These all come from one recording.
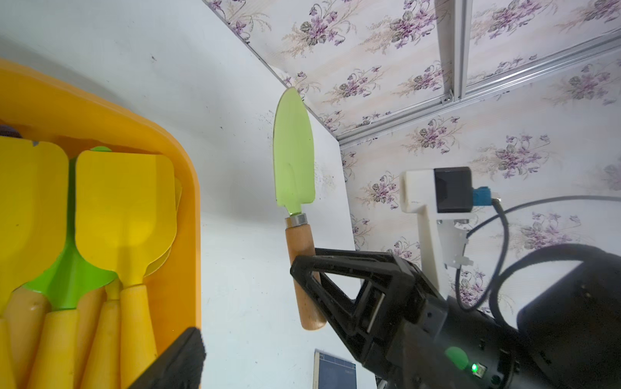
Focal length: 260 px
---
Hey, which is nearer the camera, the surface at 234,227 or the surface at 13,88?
The surface at 13,88
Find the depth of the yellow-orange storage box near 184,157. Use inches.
9.1in
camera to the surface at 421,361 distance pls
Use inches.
3.3in
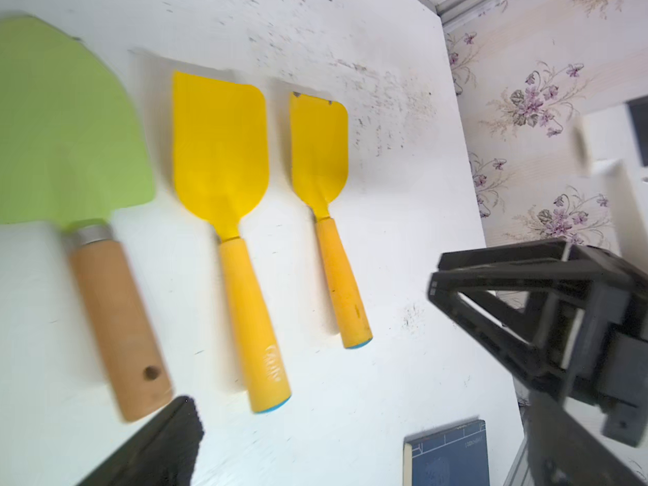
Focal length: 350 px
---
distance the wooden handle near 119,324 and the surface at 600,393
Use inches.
8.8in
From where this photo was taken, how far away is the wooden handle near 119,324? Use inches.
7.2in
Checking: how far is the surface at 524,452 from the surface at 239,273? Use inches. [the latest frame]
23.9in
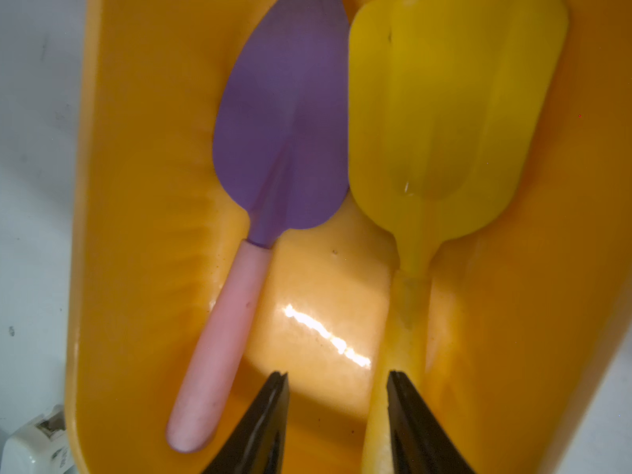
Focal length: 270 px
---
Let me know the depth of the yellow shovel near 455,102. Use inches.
3.8in
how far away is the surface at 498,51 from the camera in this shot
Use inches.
3.5in
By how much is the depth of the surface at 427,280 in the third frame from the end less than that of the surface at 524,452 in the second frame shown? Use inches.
15.6in
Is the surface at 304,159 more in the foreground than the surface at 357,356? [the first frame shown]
No
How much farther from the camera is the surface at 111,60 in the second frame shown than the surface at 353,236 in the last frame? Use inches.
3.2in
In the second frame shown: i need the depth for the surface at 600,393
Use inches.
5.7in
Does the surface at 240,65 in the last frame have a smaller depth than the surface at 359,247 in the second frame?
Yes
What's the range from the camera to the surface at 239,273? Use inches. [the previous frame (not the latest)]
9.4in
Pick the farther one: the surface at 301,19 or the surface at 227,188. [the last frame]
The surface at 227,188
